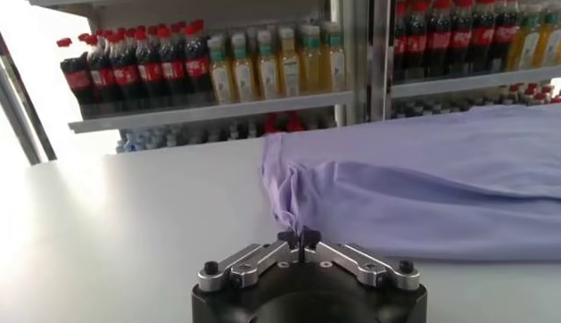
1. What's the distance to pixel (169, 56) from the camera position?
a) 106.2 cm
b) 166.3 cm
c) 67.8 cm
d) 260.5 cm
c) 67.8 cm
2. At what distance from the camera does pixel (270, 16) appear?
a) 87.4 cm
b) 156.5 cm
a) 87.4 cm
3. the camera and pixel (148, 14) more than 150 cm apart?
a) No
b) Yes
a) No
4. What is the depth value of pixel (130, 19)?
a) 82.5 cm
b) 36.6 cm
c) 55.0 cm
a) 82.5 cm
